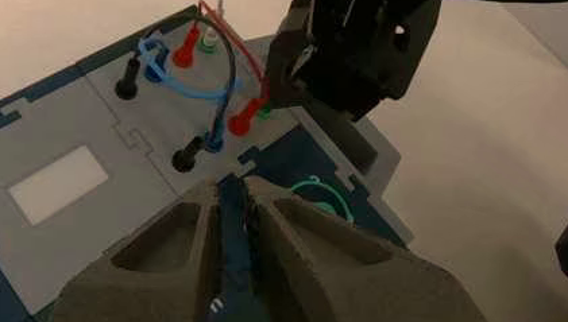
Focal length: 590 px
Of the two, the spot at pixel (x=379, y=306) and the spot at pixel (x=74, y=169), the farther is the spot at pixel (x=74, y=169).
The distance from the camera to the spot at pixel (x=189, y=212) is 11.3 cm.
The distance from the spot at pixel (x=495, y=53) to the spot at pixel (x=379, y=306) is 60.3 cm.
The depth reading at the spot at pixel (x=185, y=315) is 7.7 cm.
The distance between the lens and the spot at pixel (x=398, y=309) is 8.2 cm.
